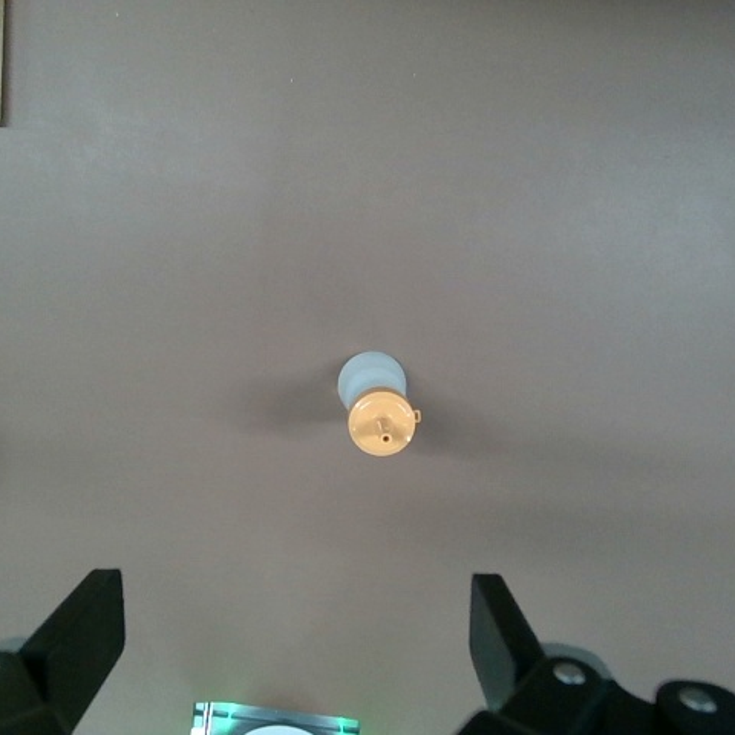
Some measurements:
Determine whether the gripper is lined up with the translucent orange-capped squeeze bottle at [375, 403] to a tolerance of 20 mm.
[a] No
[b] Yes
a

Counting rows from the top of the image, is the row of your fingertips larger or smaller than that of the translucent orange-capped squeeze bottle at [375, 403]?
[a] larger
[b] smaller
a

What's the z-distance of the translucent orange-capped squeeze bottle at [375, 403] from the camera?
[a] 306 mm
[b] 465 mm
b

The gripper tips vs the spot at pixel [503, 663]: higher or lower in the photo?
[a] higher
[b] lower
a

